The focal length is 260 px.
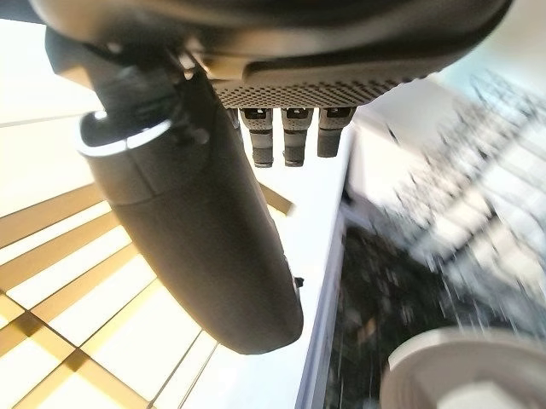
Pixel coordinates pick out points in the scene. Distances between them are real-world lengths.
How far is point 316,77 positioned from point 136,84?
44 millimetres

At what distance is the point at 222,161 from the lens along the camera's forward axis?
6.0cm

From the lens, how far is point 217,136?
58 millimetres

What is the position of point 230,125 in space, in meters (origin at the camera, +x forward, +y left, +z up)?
(0.062, 0.010, 0.021)

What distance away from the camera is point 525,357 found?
0.235m

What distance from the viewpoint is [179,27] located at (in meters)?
0.048

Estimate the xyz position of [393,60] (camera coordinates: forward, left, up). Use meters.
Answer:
(0.063, -0.029, 0.037)

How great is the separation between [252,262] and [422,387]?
316 mm

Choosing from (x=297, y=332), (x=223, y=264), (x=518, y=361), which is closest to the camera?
(x=223, y=264)

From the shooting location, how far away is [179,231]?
0.210ft

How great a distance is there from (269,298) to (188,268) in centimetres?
2.8

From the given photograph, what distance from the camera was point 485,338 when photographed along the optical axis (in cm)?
24.9

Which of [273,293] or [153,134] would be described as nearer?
[153,134]

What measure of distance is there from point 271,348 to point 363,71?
0.312 ft

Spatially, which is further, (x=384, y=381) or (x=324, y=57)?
(x=384, y=381)

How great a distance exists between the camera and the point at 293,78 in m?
0.068

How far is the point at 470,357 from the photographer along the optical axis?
0.261 metres

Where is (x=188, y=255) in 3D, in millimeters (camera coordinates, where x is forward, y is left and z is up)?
(68, 22, -11)

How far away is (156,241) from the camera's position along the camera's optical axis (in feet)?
0.220

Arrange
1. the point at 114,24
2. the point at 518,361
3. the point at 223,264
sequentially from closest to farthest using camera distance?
1. the point at 114,24
2. the point at 223,264
3. the point at 518,361

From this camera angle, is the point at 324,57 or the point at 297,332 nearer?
the point at 324,57

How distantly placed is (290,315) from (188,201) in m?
0.058
